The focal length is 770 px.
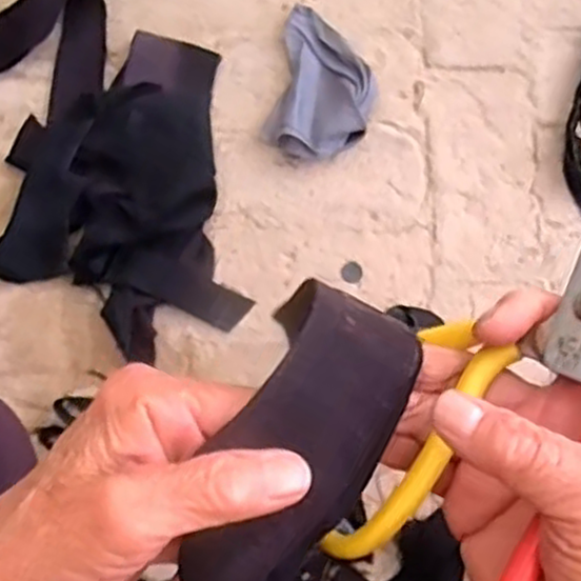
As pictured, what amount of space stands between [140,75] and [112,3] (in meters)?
0.106

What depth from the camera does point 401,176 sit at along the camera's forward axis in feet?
2.702

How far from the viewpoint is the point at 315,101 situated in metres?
0.832

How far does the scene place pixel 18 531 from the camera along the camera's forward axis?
23.5 cm

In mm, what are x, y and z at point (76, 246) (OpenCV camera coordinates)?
(-217, -44, 792)

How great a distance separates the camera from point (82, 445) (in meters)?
0.245

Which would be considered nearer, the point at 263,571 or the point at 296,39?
the point at 263,571

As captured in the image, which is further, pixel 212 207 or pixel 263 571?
pixel 212 207

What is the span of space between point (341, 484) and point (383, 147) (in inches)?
24.79

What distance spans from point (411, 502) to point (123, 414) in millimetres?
104

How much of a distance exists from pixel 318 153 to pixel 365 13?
0.200 metres

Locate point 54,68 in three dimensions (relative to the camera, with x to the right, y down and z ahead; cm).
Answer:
(-26.6, -24.9, 88.7)

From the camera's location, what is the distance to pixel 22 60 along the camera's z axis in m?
0.892

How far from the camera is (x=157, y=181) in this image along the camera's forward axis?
0.767 m

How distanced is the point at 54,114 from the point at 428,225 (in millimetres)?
427

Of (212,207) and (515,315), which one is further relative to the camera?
(212,207)

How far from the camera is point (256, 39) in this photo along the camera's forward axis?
892mm

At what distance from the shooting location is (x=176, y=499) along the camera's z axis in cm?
22.8

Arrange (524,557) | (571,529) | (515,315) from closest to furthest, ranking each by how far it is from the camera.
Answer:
1. (571,529)
2. (524,557)
3. (515,315)

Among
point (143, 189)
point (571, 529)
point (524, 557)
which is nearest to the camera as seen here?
point (571, 529)

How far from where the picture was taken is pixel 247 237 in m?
0.809

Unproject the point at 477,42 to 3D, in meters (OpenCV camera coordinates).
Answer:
(0.208, -0.276, 0.872)

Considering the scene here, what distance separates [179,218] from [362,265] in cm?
19.3
